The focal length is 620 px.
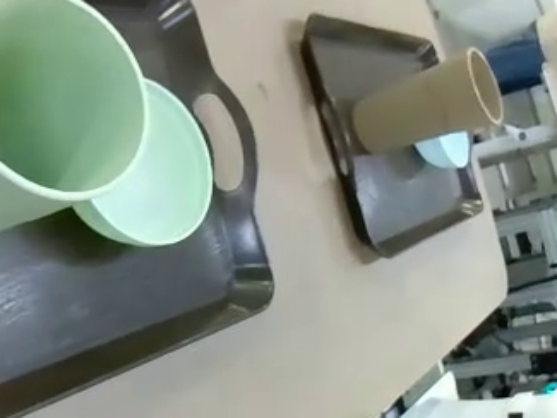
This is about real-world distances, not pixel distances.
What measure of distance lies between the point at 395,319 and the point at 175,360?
13.31 inches

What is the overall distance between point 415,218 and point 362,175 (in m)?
0.13

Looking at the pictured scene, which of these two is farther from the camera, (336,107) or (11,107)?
(336,107)

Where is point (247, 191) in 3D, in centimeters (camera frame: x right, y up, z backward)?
(-2.5, 1.5, -50.9)

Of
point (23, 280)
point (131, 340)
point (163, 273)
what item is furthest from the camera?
point (163, 273)

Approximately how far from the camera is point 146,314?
42.6cm

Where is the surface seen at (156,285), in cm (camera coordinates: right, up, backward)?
(-8.7, -5.4, -44.0)

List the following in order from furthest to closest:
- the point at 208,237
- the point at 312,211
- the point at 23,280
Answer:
the point at 312,211
the point at 208,237
the point at 23,280

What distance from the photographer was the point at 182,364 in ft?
1.47

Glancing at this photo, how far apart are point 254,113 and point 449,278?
1.384ft

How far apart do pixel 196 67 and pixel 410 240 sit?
1.162 ft

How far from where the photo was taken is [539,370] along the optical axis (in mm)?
2258

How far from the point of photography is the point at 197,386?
45.4 cm

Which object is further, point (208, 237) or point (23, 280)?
point (208, 237)

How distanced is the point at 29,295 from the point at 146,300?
0.09 meters

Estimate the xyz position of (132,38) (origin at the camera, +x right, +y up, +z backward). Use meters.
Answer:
(-0.116, 0.140, -0.486)

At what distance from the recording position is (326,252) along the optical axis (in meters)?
0.63

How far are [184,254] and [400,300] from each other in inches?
13.55

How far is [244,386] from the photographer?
49.0 cm

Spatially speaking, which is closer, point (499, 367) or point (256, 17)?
point (256, 17)

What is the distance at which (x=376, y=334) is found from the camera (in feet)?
2.18

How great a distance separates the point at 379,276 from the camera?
2.304 ft

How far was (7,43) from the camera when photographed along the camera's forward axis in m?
0.25
